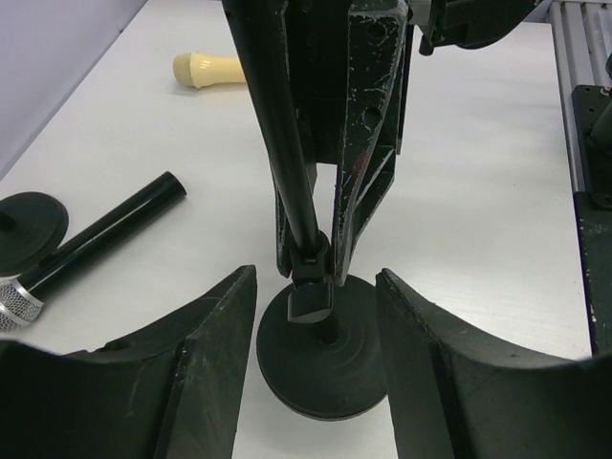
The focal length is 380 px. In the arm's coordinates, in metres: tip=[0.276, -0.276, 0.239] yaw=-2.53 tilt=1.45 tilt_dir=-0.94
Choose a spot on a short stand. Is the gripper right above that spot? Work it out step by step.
Short stand: pixel (330, 382)
Where the gripper would land: (336, 367)
Gap right in the image: about -0.005 m
Gap up in the image: about -0.010 m
Image right, in the arm's axes = (cos(yaw), sin(yaw)) = (cos(-2.53), sin(-2.53)) = (-0.819, -0.574)
Image up, in the arm's axes = (-sin(yaw), cos(yaw)) = (0.574, -0.819)
Move = gap right * image right + gap up * image up = -0.005 * (-0.819, -0.574) + (-0.010) * (0.574, -0.819) = (-0.002, 0.011) m
New position = tip + move = (0.276, -0.276) + (-0.002, 0.011) = (0.274, -0.265) m
Distance to move = sqrt((-0.002)^2 + 0.011^2) = 0.011 m
Lined up (within 0.02 m)? 0.011 < 0.02, so yes
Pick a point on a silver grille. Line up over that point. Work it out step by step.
Silver grille: pixel (20, 308)
Where the gripper would land: (336, 367)
Gap right in the image: about -0.302 m
Gap up in the image: about 0.062 m
Image right, in the arm's axes = (cos(yaw), sin(yaw)) = (cos(-2.53), sin(-2.53)) = (-0.819, -0.574)
Image up, in the arm's axes = (-sin(yaw), cos(yaw)) = (0.574, -0.819)
Move = gap right * image right + gap up * image up = -0.302 * (-0.819, -0.574) + 0.062 * (0.574, -0.819) = (0.283, 0.123) m
New position = tip + move = (0.276, -0.276) + (0.283, 0.123) = (0.559, -0.153) m
Distance to move = sqrt(0.283^2 + 0.123^2) = 0.309 m
Already lined up (within 0.02 m)? 0.309 >= 0.02, so no
